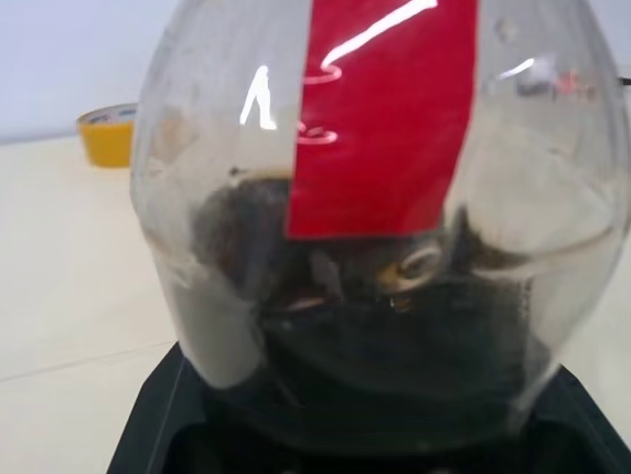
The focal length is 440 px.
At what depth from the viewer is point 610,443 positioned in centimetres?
6.2

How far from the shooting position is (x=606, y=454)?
0.06 metres

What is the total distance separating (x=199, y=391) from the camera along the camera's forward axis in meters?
0.07

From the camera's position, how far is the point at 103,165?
1.165 feet

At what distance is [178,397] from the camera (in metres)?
0.07

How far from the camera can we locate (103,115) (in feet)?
1.22

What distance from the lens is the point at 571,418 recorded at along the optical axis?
6.6cm

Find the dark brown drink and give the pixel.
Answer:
[395, 345]
